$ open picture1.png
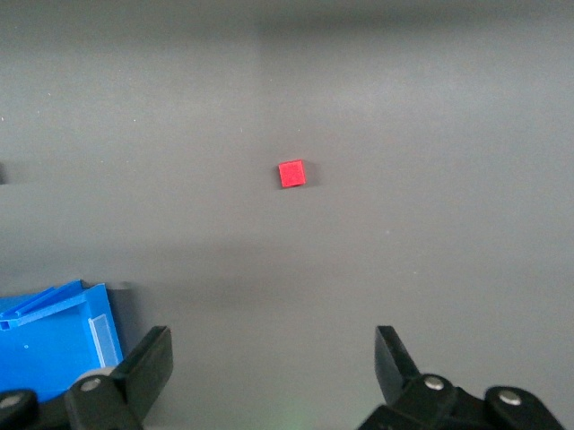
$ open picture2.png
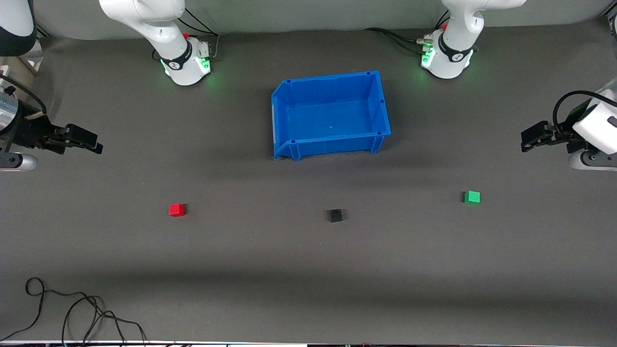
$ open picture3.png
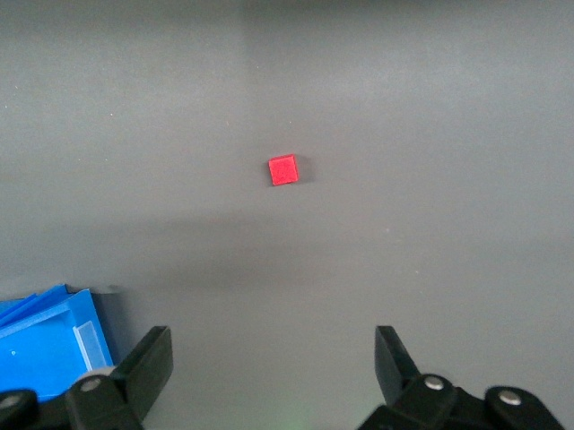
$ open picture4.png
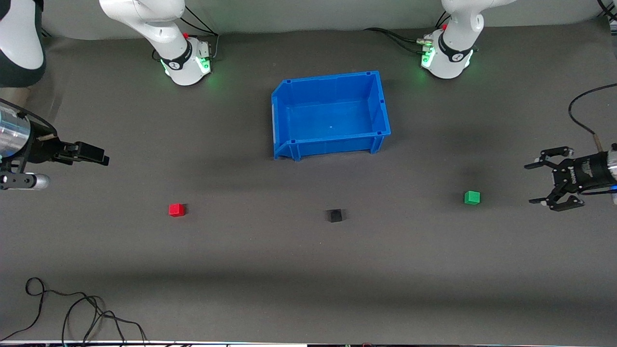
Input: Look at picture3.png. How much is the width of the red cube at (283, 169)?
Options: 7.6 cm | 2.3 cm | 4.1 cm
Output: 4.1 cm
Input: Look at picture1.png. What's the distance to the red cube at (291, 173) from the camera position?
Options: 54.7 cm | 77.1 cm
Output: 54.7 cm
